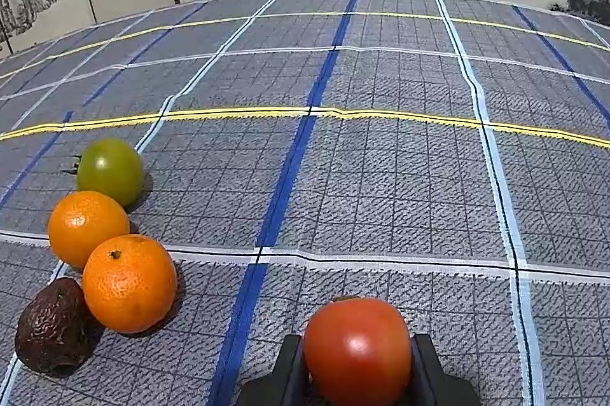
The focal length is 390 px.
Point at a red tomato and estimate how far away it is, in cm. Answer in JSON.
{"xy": [358, 354], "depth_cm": 10.0}
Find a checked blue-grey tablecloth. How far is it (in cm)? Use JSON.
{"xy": [422, 198], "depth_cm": 17.7}
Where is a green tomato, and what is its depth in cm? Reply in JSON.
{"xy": [110, 171], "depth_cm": 15.6}
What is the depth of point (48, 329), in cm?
10.6
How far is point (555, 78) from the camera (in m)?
0.268
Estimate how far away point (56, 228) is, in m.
0.134
